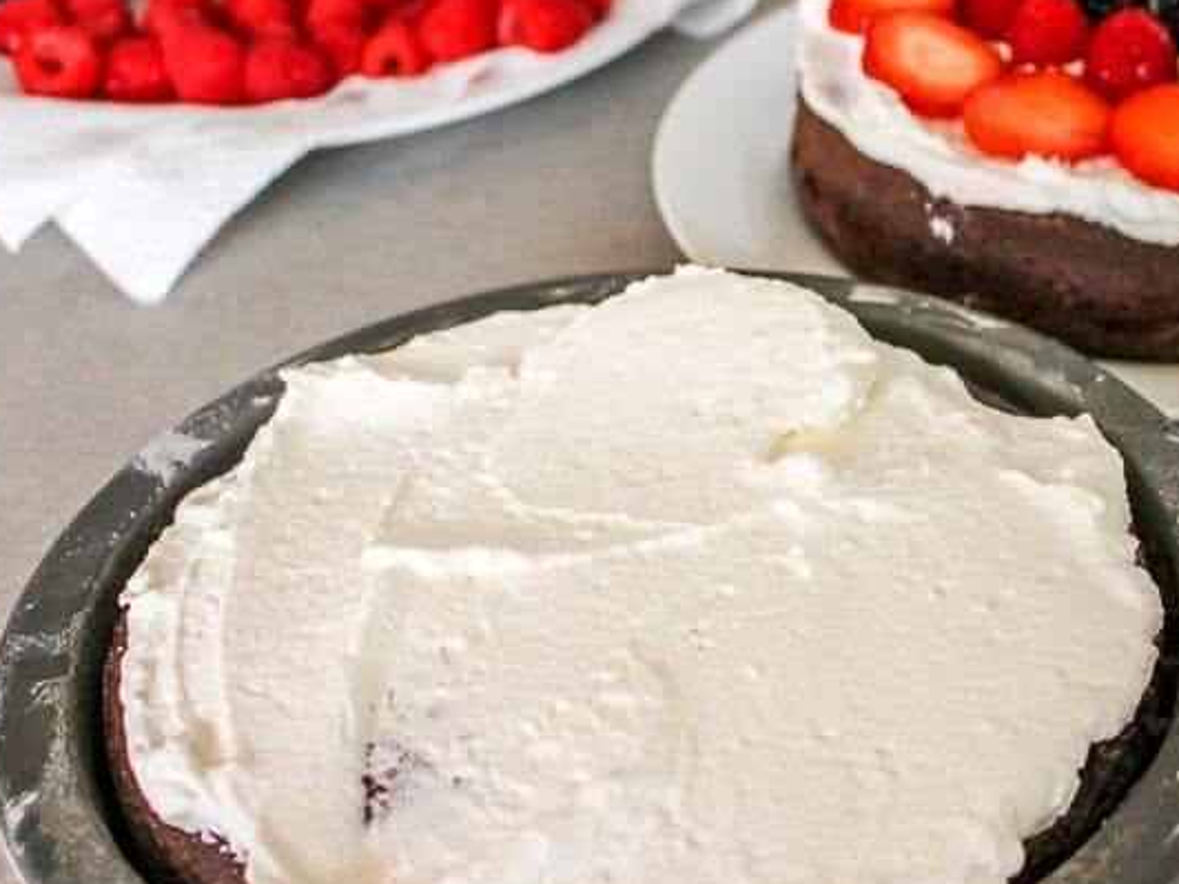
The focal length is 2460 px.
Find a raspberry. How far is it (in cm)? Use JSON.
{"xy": [1129, 54], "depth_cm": 61.6}
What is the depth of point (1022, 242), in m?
0.604
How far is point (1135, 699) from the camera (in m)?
0.452
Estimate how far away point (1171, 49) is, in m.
0.620
